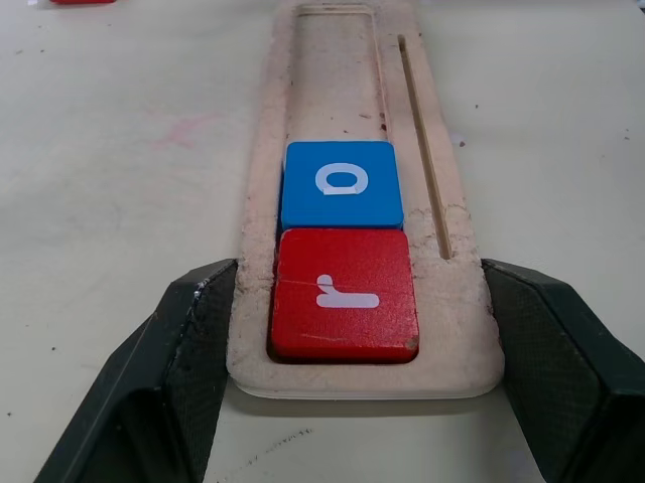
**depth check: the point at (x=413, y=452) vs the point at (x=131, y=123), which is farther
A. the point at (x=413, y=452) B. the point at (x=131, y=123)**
B.

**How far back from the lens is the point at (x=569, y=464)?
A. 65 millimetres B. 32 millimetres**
A.

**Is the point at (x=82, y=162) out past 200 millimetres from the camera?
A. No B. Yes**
A.

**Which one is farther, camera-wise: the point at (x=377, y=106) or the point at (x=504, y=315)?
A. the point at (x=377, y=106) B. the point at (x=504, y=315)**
A.

